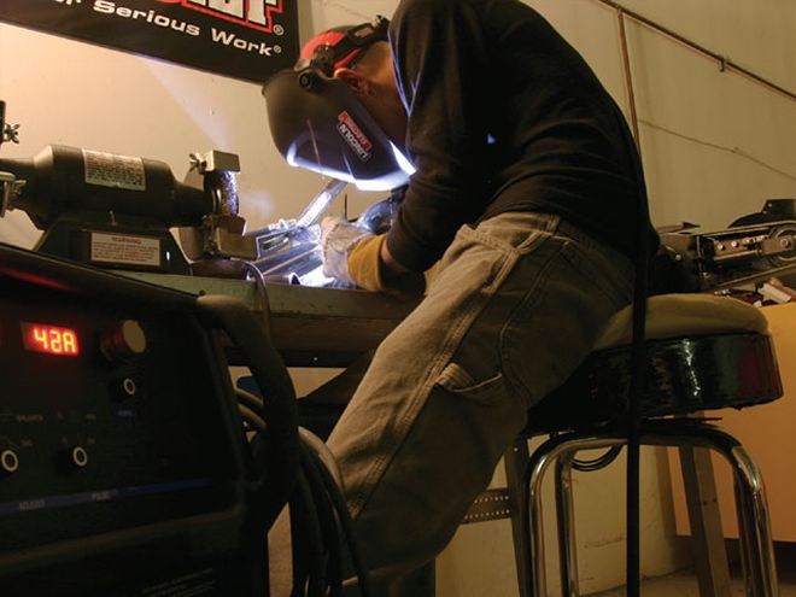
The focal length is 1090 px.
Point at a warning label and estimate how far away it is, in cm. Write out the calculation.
Position in the image: (126, 250)
Edges: (92, 246), (159, 252)
Span in the image = √((159 - 92)² + (252 - 246)²) = 67 px
Physical span ≈ 12.1 cm
Distance = focal length × physical span / span in the image = 1090 × 12.1 / 67 = 196.9 cm
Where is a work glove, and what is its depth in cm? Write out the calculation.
Position in the image: (351, 253)
Edges: (323, 218), (381, 290)
Span in the image = √((381 - 323)² + (290 - 218)²) = 92 px
Physical span ≈ 18.7 cm
Distance = focal length × physical span / span in the image = 1090 × 18.7 / 92 = 221.6 cm
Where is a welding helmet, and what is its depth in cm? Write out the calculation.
Position in the image: (333, 113)
Edges: (308, 42), (363, 189)
Span in the image = √((363 - 308)² + (189 - 42)²) = 157 px
Physical span ≈ 33.5 cm
Distance = focal length × physical span / span in the image = 1090 × 33.5 / 157 = 232.6 cm
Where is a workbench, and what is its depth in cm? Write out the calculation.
Position in the image: (304, 315)
Edges: (118, 271), (388, 332)
Span in the image = √((388 - 118)² + (332 - 271)²) = 277 px
Physical span ≈ 56.2 cm
Distance = focal length × physical span / span in the image = 1090 × 56.2 / 277 = 221.1 cm
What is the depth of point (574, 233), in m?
1.84
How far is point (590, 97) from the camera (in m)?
1.96
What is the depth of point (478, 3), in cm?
204.8
